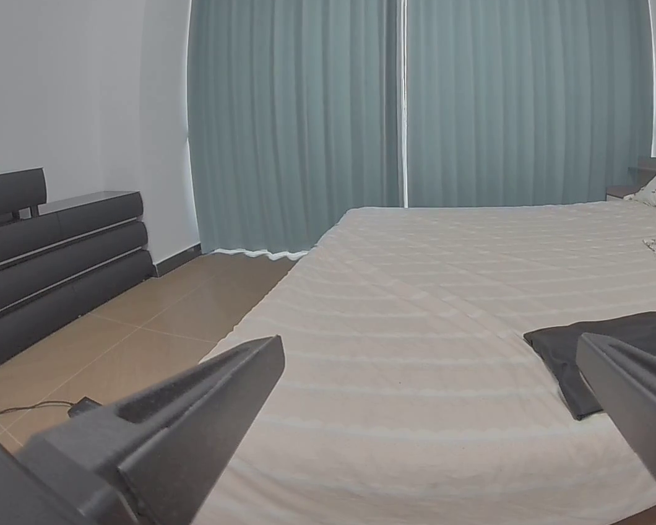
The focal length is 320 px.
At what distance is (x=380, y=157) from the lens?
1914mm

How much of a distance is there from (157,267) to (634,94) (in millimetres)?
3379

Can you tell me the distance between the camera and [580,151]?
153.3cm

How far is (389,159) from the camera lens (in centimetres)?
190.0

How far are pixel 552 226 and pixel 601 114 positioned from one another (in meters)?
1.164

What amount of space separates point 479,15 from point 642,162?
152.6 centimetres

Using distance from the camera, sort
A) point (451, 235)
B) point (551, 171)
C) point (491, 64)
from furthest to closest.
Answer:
point (551, 171) → point (491, 64) → point (451, 235)

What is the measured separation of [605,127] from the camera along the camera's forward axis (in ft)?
4.668

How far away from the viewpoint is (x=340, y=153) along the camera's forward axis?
198.9 centimetres

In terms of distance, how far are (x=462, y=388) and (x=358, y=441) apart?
169mm

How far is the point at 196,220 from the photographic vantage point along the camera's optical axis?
2436 mm

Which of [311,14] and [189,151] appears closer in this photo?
[311,14]

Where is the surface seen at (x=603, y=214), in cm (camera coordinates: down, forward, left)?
(-16.7, 113.2, -127.2)

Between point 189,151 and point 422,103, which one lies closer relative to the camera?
point 422,103

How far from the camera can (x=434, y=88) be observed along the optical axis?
5.469 ft

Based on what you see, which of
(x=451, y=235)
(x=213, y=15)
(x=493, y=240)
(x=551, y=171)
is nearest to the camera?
(x=493, y=240)

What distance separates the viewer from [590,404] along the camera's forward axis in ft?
1.089

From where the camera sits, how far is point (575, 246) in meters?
0.870

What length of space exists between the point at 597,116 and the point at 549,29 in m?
0.671

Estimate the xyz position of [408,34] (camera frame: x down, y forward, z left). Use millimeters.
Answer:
(-1363, 1584, -418)

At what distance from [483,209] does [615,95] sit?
1.290 meters

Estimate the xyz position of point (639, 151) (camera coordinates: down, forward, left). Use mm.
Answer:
(-657, 1401, -2073)
